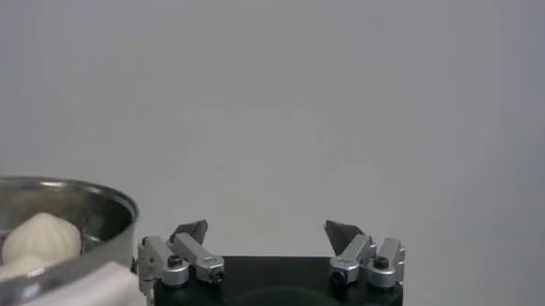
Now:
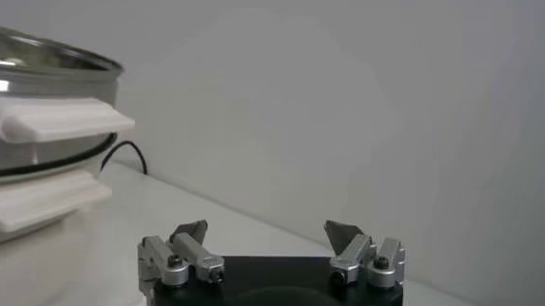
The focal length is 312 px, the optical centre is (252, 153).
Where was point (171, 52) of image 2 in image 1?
[184, 156]
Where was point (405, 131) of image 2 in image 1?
[423, 211]
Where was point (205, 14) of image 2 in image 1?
[211, 119]
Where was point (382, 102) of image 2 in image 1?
[394, 184]
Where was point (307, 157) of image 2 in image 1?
[328, 245]
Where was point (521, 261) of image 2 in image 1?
out of view
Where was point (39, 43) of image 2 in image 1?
[63, 184]
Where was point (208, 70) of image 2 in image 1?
[220, 169]
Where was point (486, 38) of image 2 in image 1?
[485, 114]
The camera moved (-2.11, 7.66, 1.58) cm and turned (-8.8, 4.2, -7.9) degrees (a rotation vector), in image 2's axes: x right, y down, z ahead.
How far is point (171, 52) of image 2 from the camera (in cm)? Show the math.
In image 1: (184, 156)
Lens distortion: small
Without the rotation = (184, 156) rotated by (8.8, -4.2, 7.9) degrees = (162, 96)
Shift in y = 96 - 52 = 44 px
Pixels from centre = 96 - 153 = -57 px
Depth = (focal length * move down - pixels from centre * move ahead) / shift = (312 * 7.66 - (-57) * 1.58) / 44 = (2389.92 - (-90.06)) / 44 = 2479.98 / 44 = 56.4 cm
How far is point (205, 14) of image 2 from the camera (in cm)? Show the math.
In image 1: (211, 119)
Lens distortion: small
Without the rotation = (211, 119) rotated by (8.8, -4.2, 7.9) degrees = (195, 61)
Shift in y = 61 - 14 = 47 px
Pixels from centre = 61 - 153 = -92 px
Depth = (focal length * move down - pixels from centre * move ahead) / shift = (312 * 7.66 - (-92) * 1.58) / 47 = (2389.92 - (-145.36)) / 47 = 2535.28 / 47 = 53.9 cm
